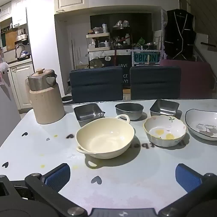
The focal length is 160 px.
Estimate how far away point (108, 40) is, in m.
2.02
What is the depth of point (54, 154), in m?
0.49
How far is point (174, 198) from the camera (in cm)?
34.3
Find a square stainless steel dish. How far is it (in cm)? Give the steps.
Position in the image: (87, 110)
Opposite edges: (76, 118), (100, 107)
Apparent span = √((100 − 76)² + (118 − 107)²) = 26 px
Actual span ≈ 11.3 cm
Distance = focal length × actual span ÷ apparent span = 160 × 11.3 ÷ 26 = 69.5 cm
